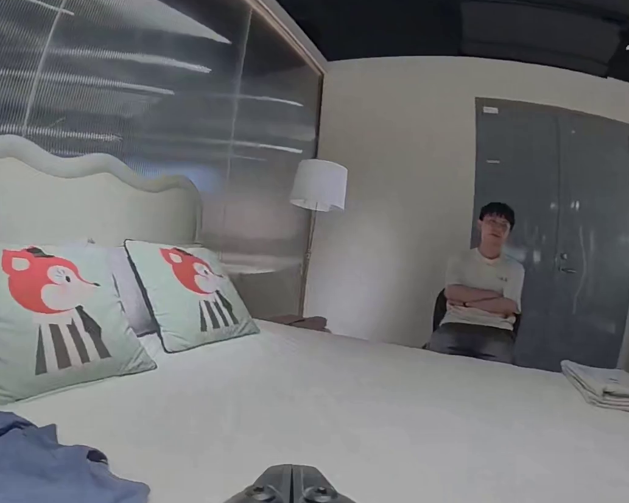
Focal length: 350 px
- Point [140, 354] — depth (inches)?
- 28.2 inches
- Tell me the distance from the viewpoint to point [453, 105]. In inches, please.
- 105.3 inches
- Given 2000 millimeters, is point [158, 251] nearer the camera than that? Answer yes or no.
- Yes
